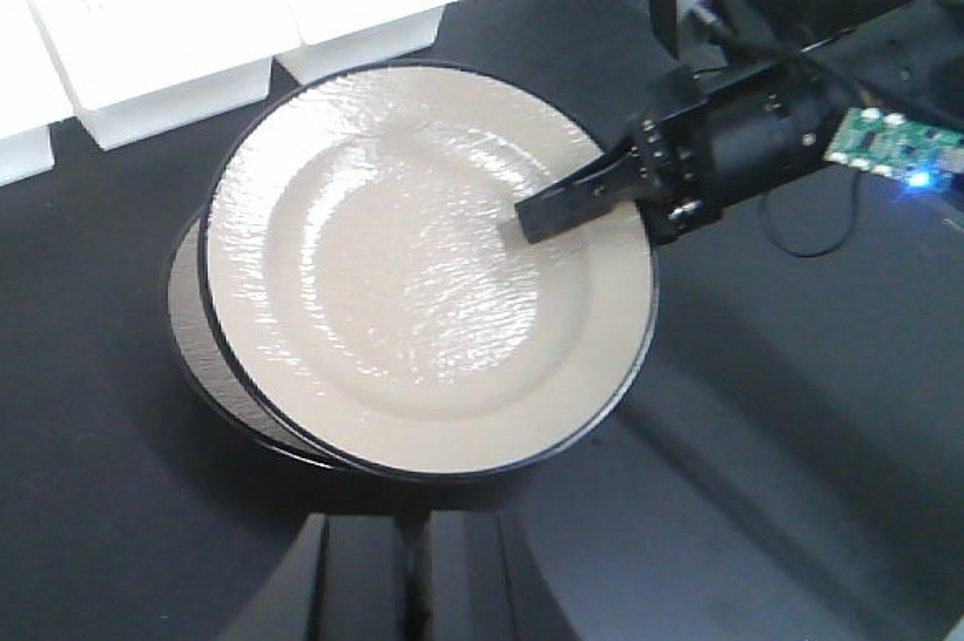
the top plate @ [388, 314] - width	8.5 inches.
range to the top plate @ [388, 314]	15.9 inches.
